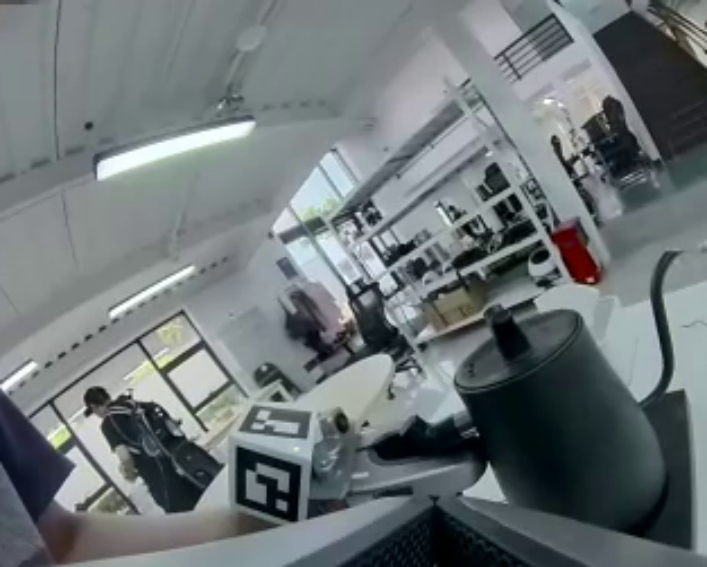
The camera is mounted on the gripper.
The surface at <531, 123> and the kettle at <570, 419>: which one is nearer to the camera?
the kettle at <570, 419>
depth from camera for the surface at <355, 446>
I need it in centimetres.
around 26.8 cm
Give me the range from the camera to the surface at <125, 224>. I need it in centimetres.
around 319.6 cm
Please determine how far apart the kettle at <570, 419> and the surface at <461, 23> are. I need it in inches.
around 133.8 in
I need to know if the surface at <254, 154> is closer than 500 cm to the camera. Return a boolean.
true
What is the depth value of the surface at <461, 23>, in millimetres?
around 2532 mm
